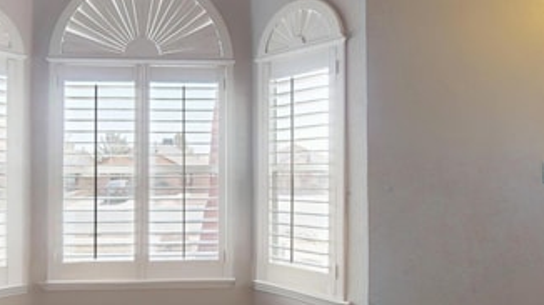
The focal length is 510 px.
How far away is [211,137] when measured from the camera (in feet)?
10.8

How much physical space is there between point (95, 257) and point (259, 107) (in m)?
1.41

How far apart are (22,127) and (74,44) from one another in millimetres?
615

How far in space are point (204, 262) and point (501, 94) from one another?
2.00 metres

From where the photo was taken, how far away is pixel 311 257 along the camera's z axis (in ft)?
9.85

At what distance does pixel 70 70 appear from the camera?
318 cm

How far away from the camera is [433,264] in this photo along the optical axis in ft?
9.16

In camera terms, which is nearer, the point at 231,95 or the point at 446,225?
the point at 446,225

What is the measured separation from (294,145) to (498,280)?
134 cm

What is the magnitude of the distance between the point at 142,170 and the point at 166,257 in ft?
1.89

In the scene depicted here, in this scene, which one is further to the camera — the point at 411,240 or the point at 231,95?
the point at 231,95

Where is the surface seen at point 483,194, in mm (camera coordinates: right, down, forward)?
(1132, 229, 2853)

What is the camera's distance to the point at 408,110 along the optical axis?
2804 millimetres

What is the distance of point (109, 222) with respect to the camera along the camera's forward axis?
316 centimetres

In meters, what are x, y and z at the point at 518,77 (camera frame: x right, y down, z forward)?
(1.33, -0.40, 2.91)

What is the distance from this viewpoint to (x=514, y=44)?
2.91m

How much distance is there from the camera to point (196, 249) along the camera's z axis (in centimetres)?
325

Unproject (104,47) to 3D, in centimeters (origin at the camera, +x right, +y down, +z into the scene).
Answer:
(-107, -67, 320)

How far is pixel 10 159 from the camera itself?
118 inches

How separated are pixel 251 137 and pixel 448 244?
1.34m
